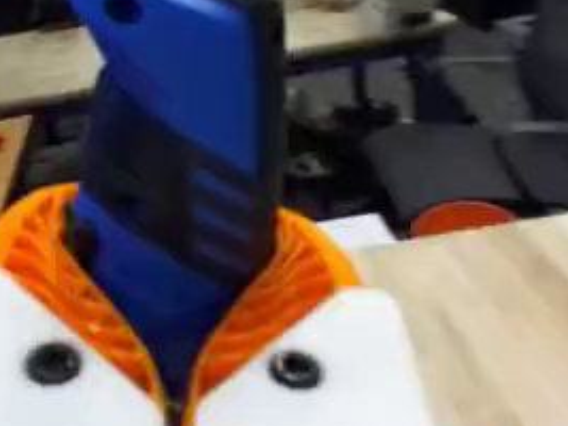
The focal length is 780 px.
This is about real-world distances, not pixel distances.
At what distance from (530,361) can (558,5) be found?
4.747 feet

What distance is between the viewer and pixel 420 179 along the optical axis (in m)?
1.816

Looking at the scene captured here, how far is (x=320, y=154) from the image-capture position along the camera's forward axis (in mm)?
2957

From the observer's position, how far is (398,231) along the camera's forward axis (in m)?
1.690

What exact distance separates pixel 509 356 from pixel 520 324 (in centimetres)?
5.5

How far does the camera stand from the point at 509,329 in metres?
0.826

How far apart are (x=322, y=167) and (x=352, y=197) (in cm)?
15.0

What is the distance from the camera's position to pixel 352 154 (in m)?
2.902

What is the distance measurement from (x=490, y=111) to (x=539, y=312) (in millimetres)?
2622

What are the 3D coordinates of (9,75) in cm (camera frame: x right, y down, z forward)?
(-82.0, -41.0, 222.6)

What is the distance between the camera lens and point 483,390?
748 millimetres

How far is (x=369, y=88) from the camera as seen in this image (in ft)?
12.015

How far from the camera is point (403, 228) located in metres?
1.682

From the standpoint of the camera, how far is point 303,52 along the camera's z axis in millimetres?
2270

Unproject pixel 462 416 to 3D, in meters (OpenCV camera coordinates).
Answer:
(0.149, 0.173, 0.721)

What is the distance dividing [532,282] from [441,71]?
1.544 m

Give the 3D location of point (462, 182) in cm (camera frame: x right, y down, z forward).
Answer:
(37.8, -7.0, 176.8)
